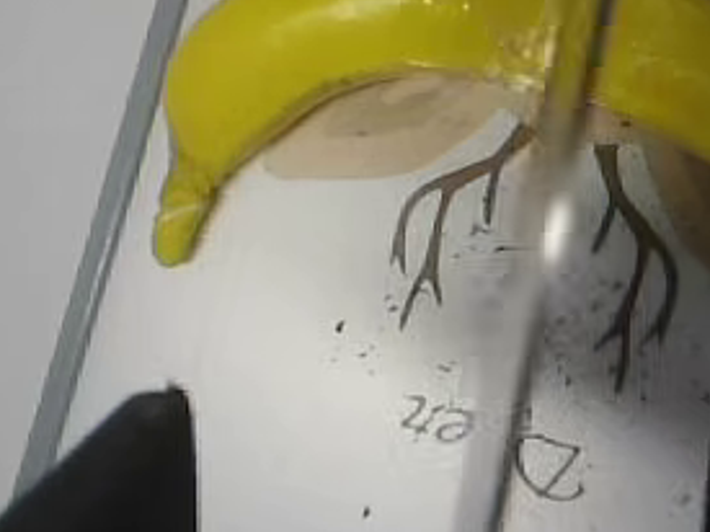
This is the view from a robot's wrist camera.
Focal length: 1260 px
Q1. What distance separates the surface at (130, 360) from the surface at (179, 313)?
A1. 1.7 centimetres

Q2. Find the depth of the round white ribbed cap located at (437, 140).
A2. I don't see the round white ribbed cap anywhere in the frame.

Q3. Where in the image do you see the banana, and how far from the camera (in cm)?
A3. (367, 21), 27.6 centimetres

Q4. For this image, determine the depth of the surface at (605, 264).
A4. 29.9 centimetres

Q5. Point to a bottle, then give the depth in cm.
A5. I'd need a view that shows the bottle, and this one doesn't.

